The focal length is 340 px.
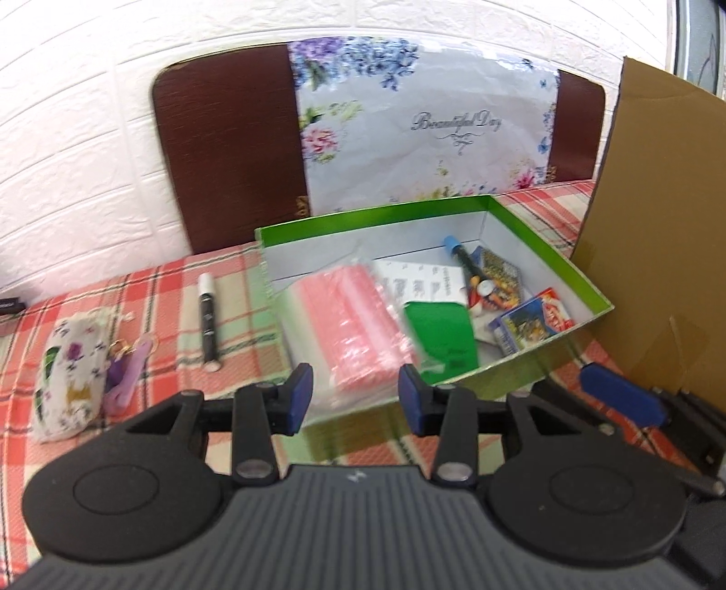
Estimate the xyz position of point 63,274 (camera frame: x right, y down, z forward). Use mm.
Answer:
(-423, -28, 356)

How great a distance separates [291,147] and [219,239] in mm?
153

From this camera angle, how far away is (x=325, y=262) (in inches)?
14.16

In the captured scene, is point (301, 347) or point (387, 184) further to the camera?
point (387, 184)

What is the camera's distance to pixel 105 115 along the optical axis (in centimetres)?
27.5

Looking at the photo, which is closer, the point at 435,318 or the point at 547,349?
the point at 547,349

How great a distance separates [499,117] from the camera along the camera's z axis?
45.3cm

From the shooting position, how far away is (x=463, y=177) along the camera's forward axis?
0.50 meters

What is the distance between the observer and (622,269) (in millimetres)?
242

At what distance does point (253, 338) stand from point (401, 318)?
0.462 feet

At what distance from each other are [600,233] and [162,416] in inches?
13.96

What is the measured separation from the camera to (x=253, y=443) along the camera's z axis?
0.07 meters

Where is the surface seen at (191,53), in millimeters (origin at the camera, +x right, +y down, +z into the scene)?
(-183, -270, 276)

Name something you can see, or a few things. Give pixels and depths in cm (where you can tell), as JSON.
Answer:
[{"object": "blue-capped marker", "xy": [462, 258], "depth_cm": 34.2}, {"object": "brown board", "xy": [226, 154], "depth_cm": 35.7}, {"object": "tall cardboard sheet", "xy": [657, 226]}, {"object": "green pouch", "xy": [442, 336], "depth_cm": 26.1}, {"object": "green-rimmed box", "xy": [376, 210], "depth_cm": 34.2}, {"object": "plaid tablecloth", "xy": [159, 295], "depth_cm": 35.2}]

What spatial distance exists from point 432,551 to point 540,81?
640 millimetres

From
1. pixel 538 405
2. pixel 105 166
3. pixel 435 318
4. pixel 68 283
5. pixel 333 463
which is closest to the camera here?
pixel 538 405

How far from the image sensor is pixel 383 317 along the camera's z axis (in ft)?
0.80

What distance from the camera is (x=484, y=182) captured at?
1.719 feet
